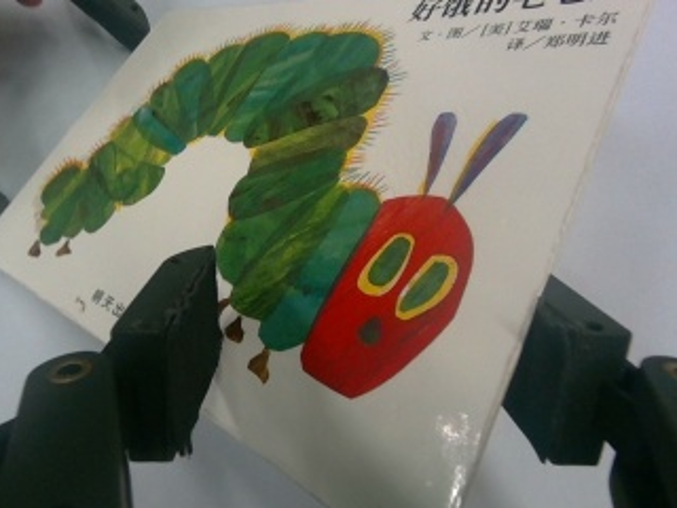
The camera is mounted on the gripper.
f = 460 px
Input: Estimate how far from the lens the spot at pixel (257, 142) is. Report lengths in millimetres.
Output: 130 mm
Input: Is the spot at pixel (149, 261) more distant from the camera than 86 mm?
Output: yes
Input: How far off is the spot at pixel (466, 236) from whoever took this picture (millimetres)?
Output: 85 mm
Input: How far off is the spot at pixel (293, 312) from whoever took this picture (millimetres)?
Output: 91 mm
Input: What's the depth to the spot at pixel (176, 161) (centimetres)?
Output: 14.7 cm
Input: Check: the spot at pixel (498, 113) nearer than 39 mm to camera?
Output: no
